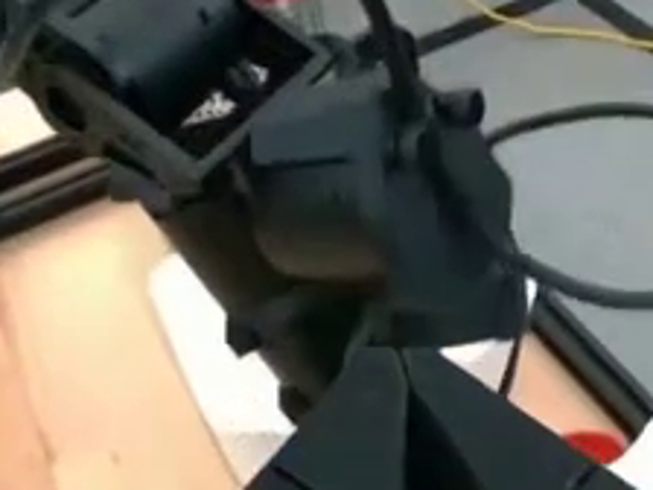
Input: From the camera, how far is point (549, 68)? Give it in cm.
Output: Estimated at 228.2 centimeters.
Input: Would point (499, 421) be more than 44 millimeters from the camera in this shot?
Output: yes
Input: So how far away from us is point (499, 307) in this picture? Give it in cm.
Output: Around 33.9 centimeters.
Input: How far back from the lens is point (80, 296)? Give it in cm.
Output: Roughly 66.4 centimeters from the viewpoint.
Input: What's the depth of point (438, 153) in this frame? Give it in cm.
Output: The depth is 29.5 centimeters.
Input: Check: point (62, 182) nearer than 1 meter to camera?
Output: yes
